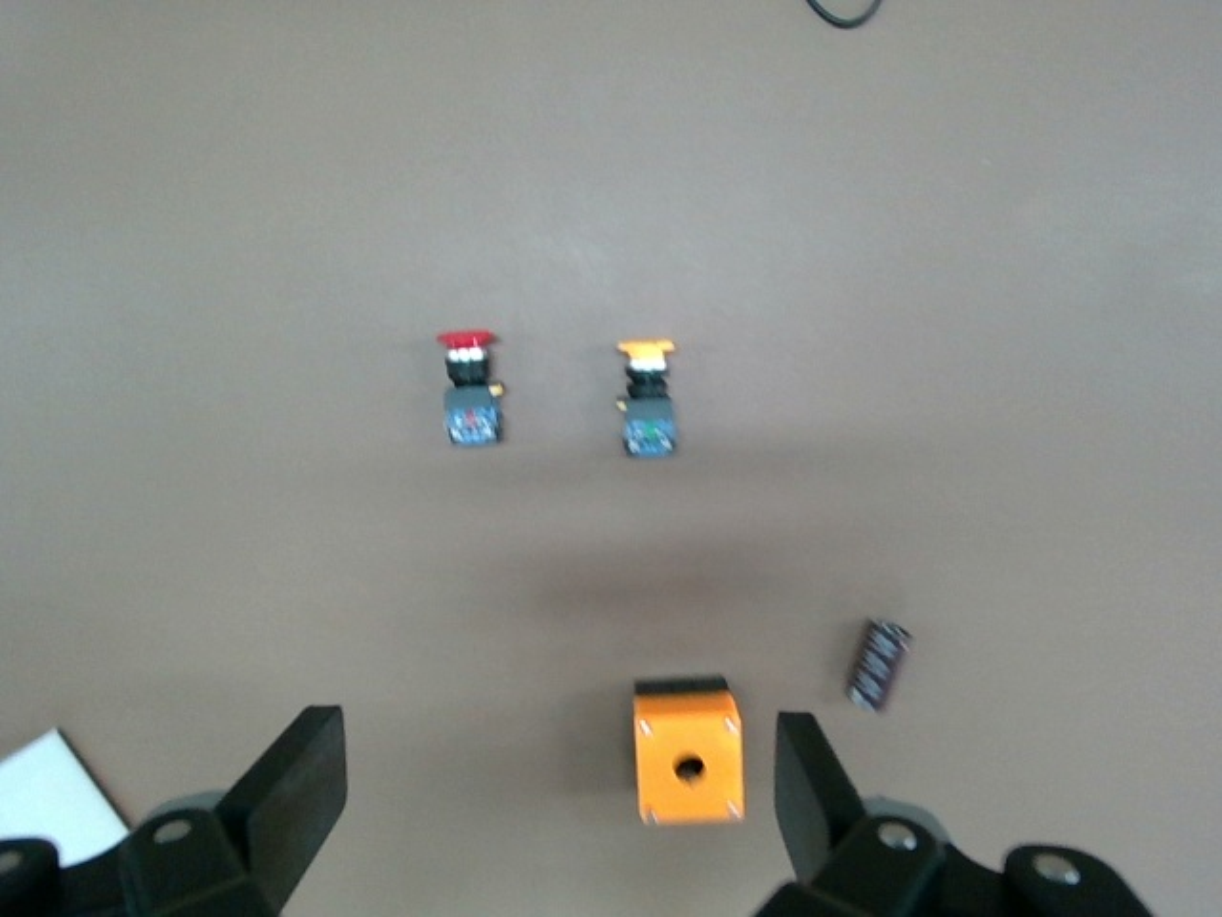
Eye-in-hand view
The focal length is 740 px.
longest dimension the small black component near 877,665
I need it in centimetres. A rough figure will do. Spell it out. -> seven centimetres
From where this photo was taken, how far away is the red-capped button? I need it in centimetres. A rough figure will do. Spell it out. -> fifty-one centimetres
